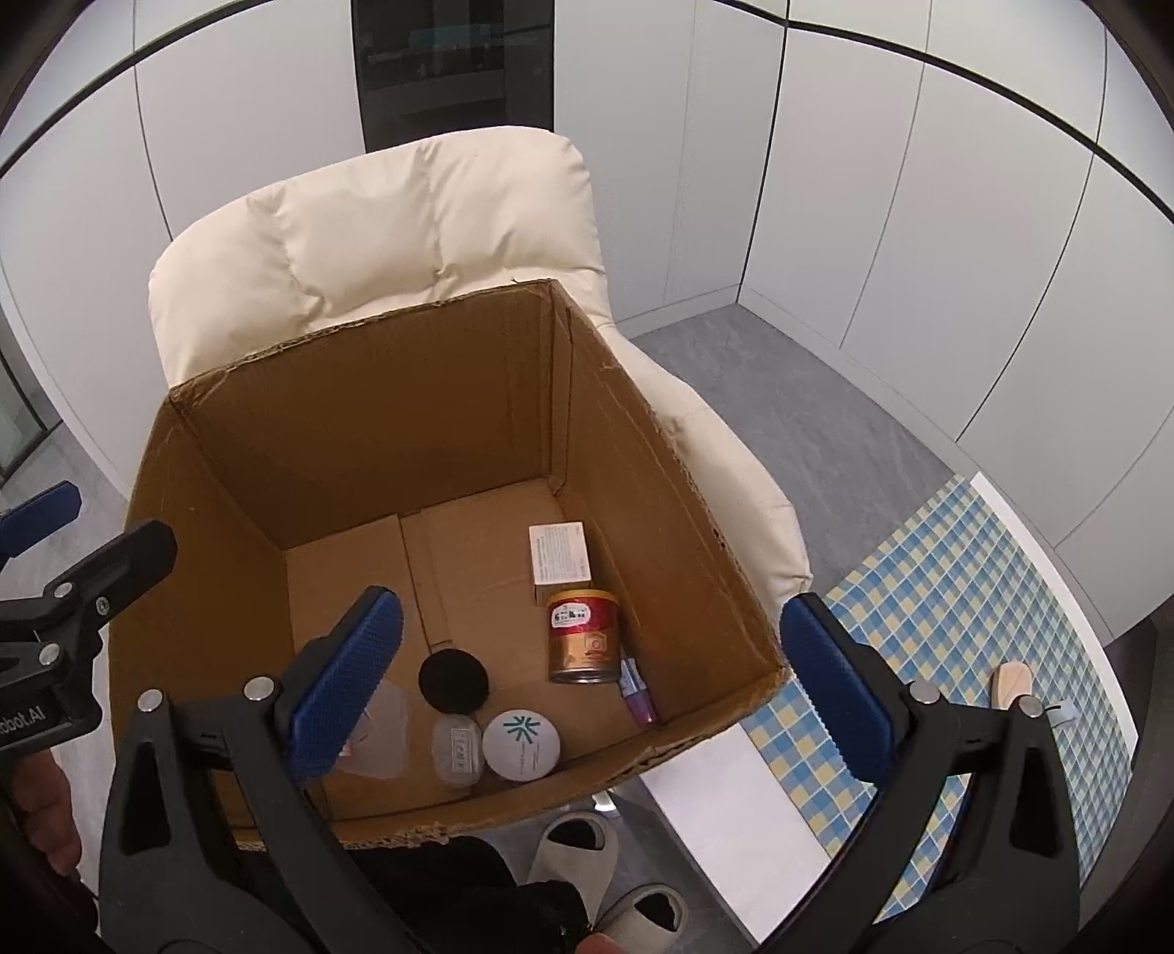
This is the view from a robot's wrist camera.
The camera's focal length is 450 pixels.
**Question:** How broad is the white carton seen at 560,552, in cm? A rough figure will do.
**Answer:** Around 4 cm, I'd say.

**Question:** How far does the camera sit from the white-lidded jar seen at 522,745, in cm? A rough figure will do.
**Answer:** I'd estimate 27 cm.

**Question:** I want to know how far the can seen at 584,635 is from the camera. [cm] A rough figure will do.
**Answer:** Its depth is about 30 cm.

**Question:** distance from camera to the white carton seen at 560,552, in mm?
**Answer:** The white carton seen at 560,552 sits about 342 mm away.

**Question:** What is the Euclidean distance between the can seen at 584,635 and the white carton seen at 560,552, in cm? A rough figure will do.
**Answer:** I'd say 7 cm.

